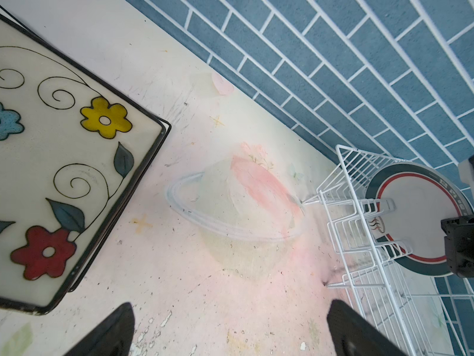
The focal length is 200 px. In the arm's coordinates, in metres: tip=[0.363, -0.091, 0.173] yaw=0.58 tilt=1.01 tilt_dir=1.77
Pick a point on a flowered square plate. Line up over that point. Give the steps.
Flowered square plate: at (31, 154)
Spot straight below the gripper: (151, 302)
Error right in the picture: about -0.132 m
Error up in the picture: about 0.118 m
Picture right, in the arm's axes = (cos(yaw), sin(yaw)) = (cos(0.58), sin(0.58)) = (0.836, 0.548)
Picture up, in the arm's axes = (-sin(yaw), cos(yaw)) = (-0.548, 0.836)
Move = error right * picture right + error up * picture up = -0.132 * (0.836, 0.548) + 0.118 * (-0.548, 0.836) = (-0.175, 0.026) m
New position = tip + move = (0.363, -0.091) + (-0.175, 0.026) = (0.188, -0.065) m
Distance to move = sqrt((-0.175)^2 + 0.026^2) = 0.177 m
Lined up to begin with (within 0.02 m)? 0.177 >= 0.02, so no
